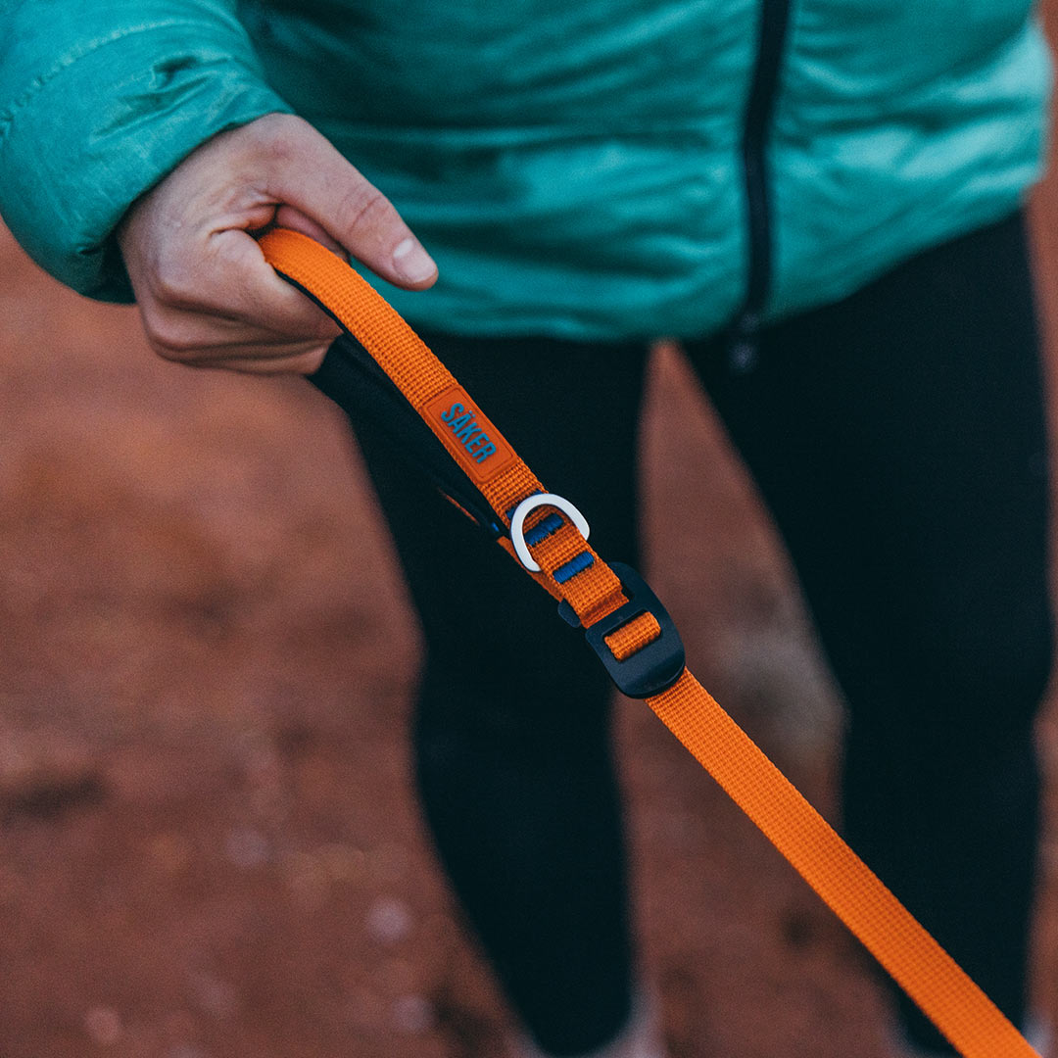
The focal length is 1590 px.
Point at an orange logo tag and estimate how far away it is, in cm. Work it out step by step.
Pixel: (467, 434)
Edges: (437, 397), (499, 472)
Size in the image = sqrt((499 - 437)^2 + (472 - 397)^2) = 97 px
True size ≈ 3.3 cm
Distance = focal length * true size / size in the image = 1590 * 3.3 / 97 = 54.1 cm
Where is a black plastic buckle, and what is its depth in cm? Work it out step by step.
Pixel: (646, 659)
Edges: (609, 564), (660, 692)
Size in the image = sqrt((660 - 609)^2 + (692 - 564)^2) = 138 px
True size ≈ 4.6 cm
Distance = focal length * true size / size in the image = 1590 * 4.6 / 138 = 53.0 cm
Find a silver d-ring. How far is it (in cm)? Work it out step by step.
Pixel: (533, 505)
Edges: (513, 544), (569, 502)
Size in the image = sqrt((569 - 513)^2 + (544 - 502)^2) = 70 px
True size ≈ 2.4 cm
Distance = focal length * true size / size in the image = 1590 * 2.4 / 70 = 54.5 cm
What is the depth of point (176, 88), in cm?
55.4
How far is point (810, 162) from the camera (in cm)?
66.4
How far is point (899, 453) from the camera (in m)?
0.691
